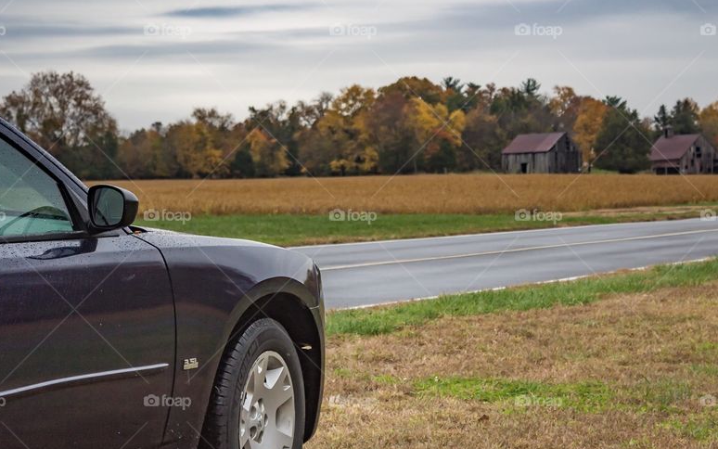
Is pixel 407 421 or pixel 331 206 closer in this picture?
pixel 407 421

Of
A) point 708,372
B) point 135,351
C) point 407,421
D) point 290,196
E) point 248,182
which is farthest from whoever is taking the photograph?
point 248,182

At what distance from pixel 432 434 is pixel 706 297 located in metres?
7.70

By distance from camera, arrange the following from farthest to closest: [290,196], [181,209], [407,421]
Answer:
[290,196] > [181,209] > [407,421]

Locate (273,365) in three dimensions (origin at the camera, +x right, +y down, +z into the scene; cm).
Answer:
(-38, 62, 498)

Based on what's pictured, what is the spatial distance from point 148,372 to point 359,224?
27330 mm

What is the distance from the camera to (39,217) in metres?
4.07

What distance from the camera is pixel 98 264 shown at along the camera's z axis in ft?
13.2

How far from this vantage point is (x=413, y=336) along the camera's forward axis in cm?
1029

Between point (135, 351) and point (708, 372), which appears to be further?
point (708, 372)

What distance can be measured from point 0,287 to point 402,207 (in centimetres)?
3642

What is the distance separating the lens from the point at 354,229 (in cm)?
2926

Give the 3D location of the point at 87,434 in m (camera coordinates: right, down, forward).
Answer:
(-0.95, 0.74, 3.92)

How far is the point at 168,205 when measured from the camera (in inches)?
1572

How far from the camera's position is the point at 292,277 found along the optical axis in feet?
16.9

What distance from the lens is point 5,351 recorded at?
351 centimetres

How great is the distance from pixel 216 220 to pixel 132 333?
1238 inches

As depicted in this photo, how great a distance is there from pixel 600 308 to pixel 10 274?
9330 mm

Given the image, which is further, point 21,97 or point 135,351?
point 21,97

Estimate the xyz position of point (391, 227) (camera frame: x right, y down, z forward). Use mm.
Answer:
(860, 87, 30261)

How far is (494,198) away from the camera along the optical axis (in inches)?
1773

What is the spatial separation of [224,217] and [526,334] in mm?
27587

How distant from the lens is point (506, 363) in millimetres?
8902
